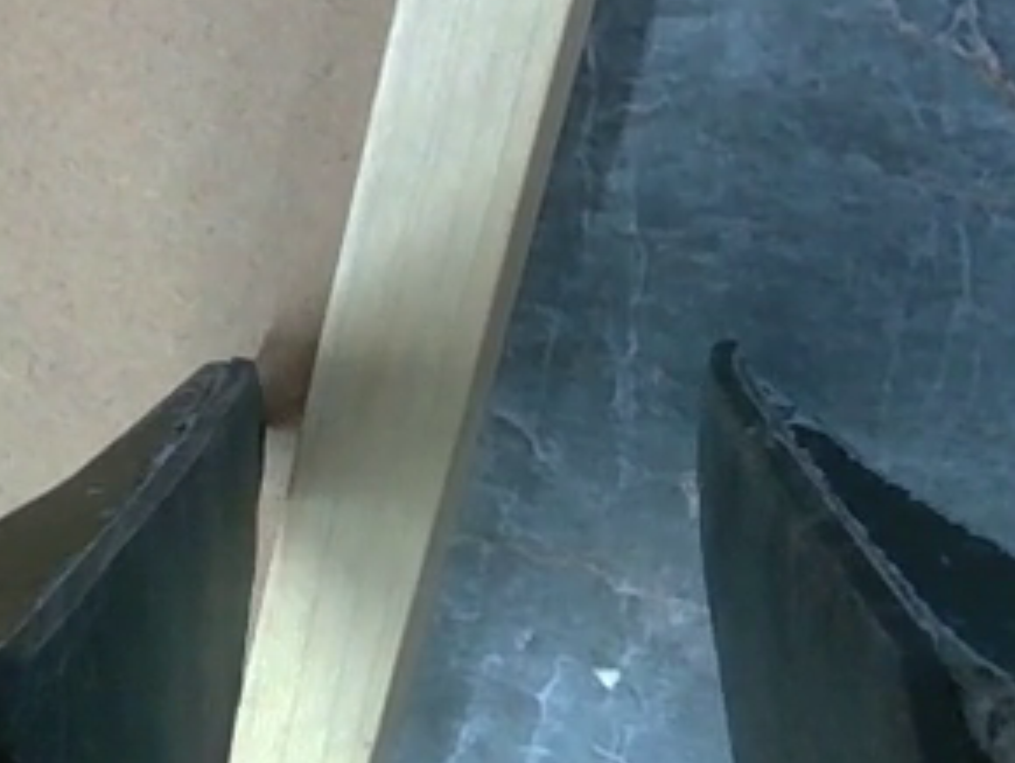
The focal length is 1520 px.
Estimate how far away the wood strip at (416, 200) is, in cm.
14.4
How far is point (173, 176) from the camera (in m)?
0.153
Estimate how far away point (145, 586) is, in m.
0.096
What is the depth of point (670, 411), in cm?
15.4
